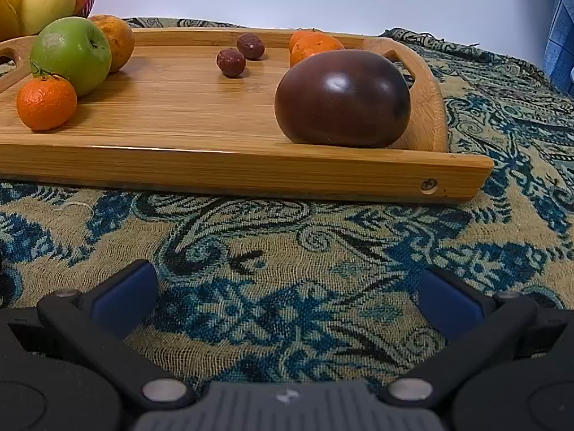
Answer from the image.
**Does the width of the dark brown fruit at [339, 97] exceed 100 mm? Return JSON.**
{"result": false}

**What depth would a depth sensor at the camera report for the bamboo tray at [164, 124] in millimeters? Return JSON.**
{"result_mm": 245}

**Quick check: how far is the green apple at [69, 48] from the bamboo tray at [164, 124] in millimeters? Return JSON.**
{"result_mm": 85}

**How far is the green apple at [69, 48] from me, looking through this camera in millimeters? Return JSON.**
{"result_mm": 240}

